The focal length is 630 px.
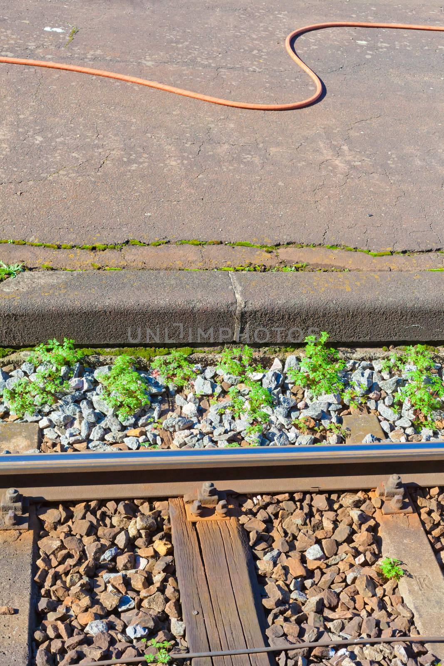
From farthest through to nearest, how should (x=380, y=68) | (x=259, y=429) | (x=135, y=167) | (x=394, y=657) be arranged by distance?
(x=380, y=68) > (x=135, y=167) > (x=259, y=429) > (x=394, y=657)

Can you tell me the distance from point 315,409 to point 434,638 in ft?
4.65

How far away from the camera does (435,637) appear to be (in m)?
2.53

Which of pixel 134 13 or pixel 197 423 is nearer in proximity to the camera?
pixel 197 423

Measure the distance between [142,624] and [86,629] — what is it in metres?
0.22

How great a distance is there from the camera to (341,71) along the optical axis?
7.57 meters

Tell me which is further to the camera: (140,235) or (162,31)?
(162,31)

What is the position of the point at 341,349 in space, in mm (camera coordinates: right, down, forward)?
(801, 113, 4211)

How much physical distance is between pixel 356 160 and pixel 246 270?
2.22 m

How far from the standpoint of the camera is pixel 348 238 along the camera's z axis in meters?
4.92

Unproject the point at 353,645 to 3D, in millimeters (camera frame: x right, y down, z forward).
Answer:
(527, 1250, 2508)

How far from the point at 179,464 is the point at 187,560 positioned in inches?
17.7

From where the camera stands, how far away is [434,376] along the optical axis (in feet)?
13.3

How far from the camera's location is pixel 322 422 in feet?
12.0

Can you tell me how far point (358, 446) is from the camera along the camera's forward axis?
3.23 meters

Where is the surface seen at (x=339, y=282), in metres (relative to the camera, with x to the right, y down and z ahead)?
(0.79, -0.34, 4.21)

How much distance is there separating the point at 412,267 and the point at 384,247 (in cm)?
31

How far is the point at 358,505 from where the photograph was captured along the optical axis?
3084 millimetres

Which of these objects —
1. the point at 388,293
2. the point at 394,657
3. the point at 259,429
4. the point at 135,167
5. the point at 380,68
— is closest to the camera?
the point at 394,657

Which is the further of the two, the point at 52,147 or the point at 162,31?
the point at 162,31

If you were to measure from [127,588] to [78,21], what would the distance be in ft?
24.5

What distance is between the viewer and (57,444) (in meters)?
3.33

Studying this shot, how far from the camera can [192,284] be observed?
405cm
